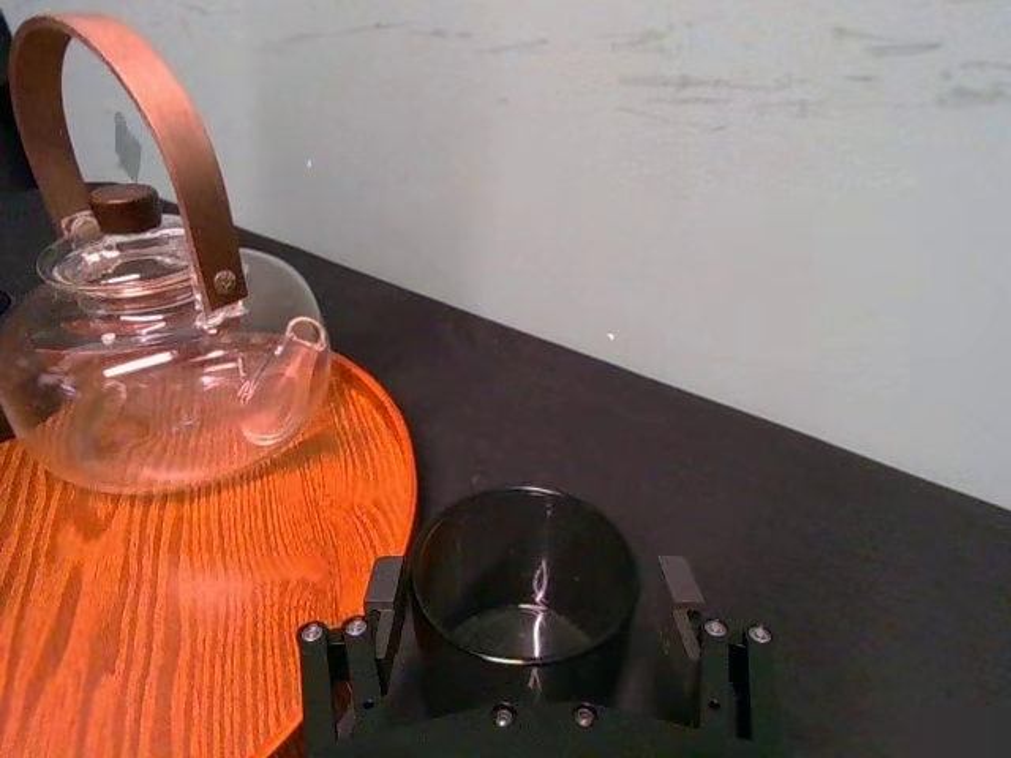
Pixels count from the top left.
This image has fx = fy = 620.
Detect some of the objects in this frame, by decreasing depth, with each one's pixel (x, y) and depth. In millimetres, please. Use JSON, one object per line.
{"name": "glass teapot", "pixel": [152, 352], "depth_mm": 249}
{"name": "round wooden tray", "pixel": [131, 626], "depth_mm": 220}

